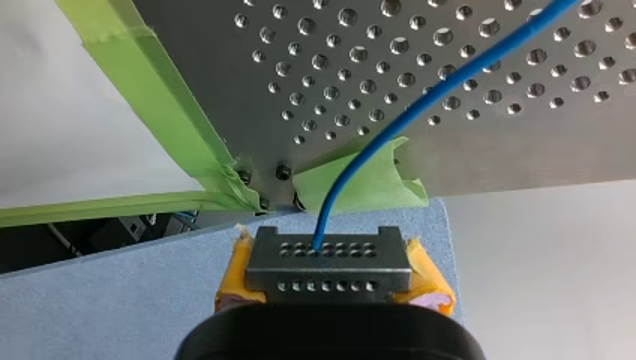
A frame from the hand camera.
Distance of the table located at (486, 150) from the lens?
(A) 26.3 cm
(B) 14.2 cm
(A) 26.3 cm
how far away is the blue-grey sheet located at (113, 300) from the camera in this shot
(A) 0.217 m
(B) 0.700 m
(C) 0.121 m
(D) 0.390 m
(D) 0.390 m
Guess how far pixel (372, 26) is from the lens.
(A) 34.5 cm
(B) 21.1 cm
(B) 21.1 cm
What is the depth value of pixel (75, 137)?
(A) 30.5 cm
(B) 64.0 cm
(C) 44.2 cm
(A) 30.5 cm
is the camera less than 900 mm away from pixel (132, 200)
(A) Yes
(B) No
(A) Yes
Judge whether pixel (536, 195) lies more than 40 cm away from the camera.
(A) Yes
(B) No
(A) Yes
